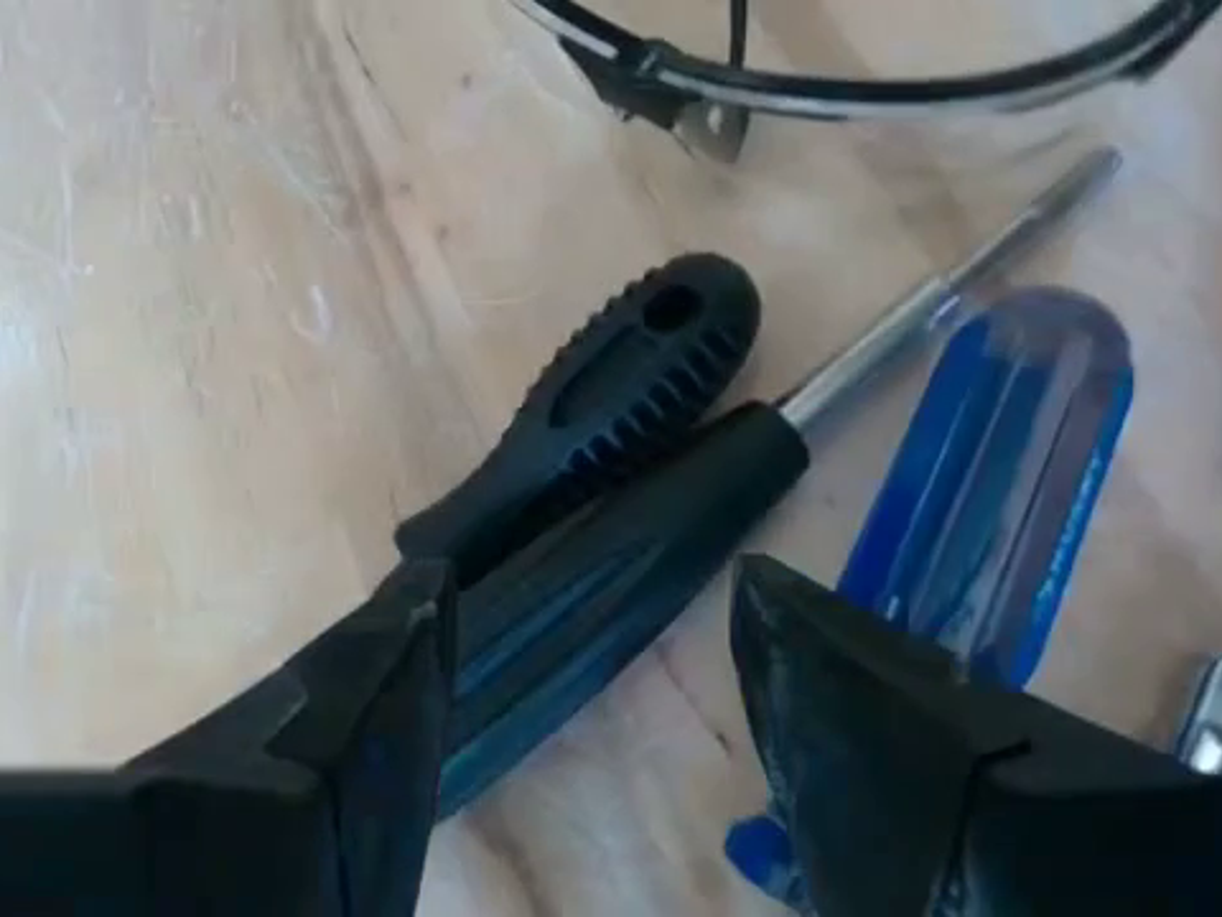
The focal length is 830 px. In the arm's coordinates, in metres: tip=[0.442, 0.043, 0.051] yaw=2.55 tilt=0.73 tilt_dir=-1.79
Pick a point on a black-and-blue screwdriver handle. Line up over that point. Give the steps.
Black-and-blue screwdriver handle: pixel (574, 599)
Where the gripper would land: (645, 620)
Offset right in the picture ≈ -0.011 m
Offset up in the picture ≈ 0.004 m
Picture right, in the arm's axes = (cos(yaw), sin(yaw)) = (cos(2.55), sin(2.55)) = (-0.830, 0.558)
Picture up, in the arm's axes = (-sin(yaw), cos(yaw)) = (-0.558, -0.830)
Move = offset right * picture right + offset up * picture up = -0.011 * (-0.830, 0.558) + 0.004 * (-0.558, -0.830) = (0.007, -0.009) m
Goal = tip + move = (0.442, 0.043) + (0.007, -0.009) = (0.449, 0.034) m
Distance to move = sqrt(0.007^2 + (-0.009)^2) = 0.011 m
Lined up to begin with (within 0.02 m)? 0.011 < 0.02, so yes
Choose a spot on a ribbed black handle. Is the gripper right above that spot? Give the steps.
Ribbed black handle: pixel (625, 357)
Where the gripper would land: (645, 620)
Offset right in the picture ≈ -0.001 m
Offset up in the picture ≈ 0.048 m
Picture right, in the arm's axes = (cos(yaw), sin(yaw)) = (cos(2.55), sin(2.55)) = (-0.830, 0.558)
Picture up, in the arm's axes = (-sin(yaw), cos(yaw)) = (-0.558, -0.830)
Move = offset right * picture right + offset up * picture up = -0.001 * (-0.830, 0.558) + 0.048 * (-0.558, -0.830) = (-0.026, -0.040) m
Goal = tip + move = (0.442, 0.043) + (-0.026, -0.040) = (0.416, 0.003) m
Distance to move = sqrt((-0.026)^2 + (-0.040)^2) = 0.048 m
Lined up (within 0.02 m)? 0.048 >= 0.02, so no
